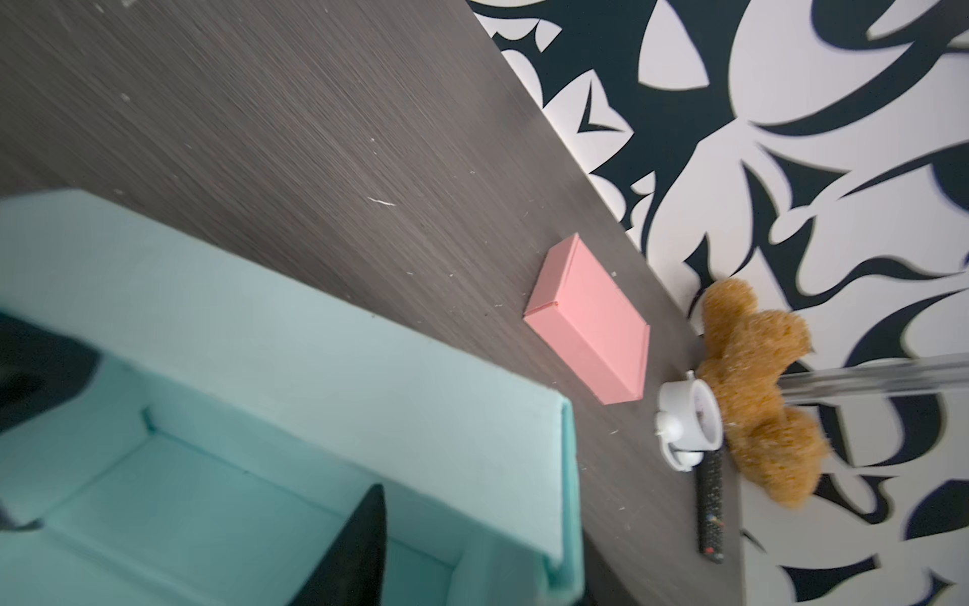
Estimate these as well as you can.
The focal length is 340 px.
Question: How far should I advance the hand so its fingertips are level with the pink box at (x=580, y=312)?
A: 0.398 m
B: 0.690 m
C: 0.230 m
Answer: C

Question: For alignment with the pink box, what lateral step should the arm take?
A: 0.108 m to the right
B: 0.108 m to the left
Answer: A

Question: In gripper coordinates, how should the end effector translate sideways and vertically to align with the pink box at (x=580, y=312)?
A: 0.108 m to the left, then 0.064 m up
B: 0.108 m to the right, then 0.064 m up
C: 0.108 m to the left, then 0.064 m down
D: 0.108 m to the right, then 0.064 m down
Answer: D

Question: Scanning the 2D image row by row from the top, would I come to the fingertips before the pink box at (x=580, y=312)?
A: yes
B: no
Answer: B

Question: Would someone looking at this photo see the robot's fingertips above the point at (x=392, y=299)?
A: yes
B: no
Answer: B

